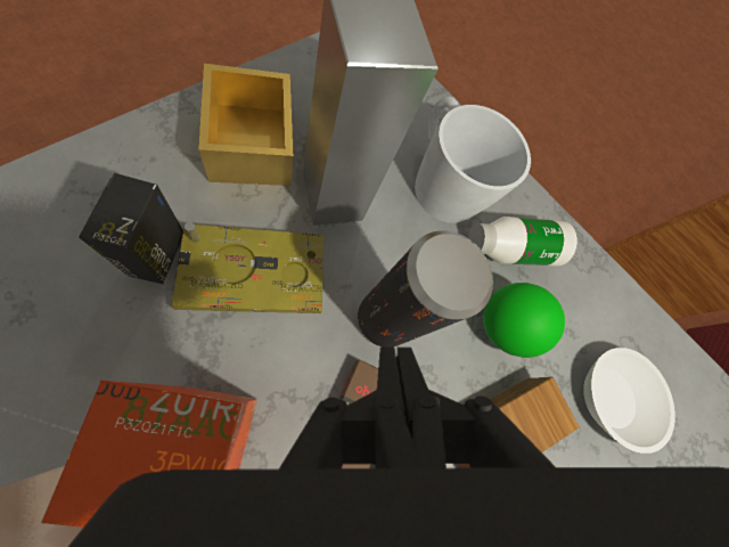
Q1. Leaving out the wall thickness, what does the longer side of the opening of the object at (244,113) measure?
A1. 7.7 cm

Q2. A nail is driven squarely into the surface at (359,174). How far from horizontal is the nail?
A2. 0°

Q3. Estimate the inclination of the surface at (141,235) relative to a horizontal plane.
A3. 90°

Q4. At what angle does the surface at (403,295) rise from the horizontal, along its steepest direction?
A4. 90°

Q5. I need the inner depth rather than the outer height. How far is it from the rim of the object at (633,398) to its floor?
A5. 2.3 cm

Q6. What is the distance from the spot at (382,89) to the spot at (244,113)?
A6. 21.1 cm

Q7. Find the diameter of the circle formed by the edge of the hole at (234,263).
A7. 3.6 cm

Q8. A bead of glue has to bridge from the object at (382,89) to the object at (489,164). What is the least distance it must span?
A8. 5.7 cm

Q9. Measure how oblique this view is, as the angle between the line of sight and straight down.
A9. 23°

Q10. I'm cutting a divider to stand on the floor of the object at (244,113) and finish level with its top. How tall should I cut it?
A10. 4.0 cm

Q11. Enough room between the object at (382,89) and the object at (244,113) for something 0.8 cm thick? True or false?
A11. true

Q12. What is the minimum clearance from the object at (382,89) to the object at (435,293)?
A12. 7.3 cm

